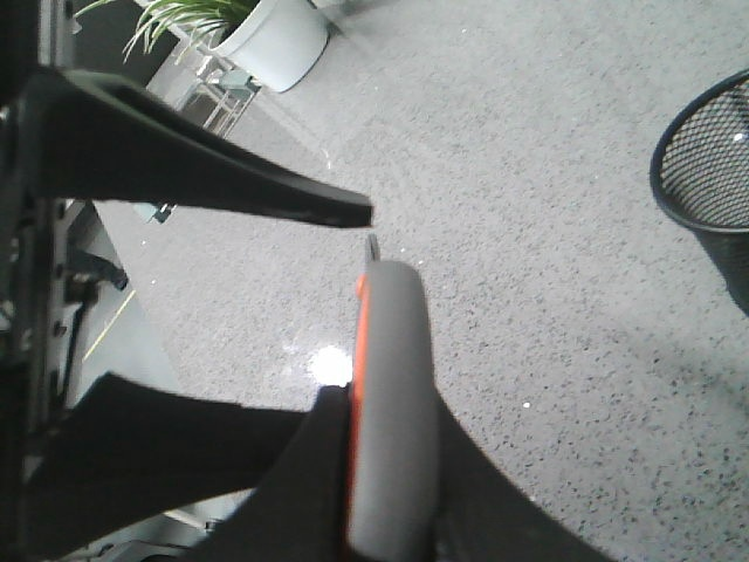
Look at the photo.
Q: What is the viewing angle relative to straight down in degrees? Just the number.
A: 56
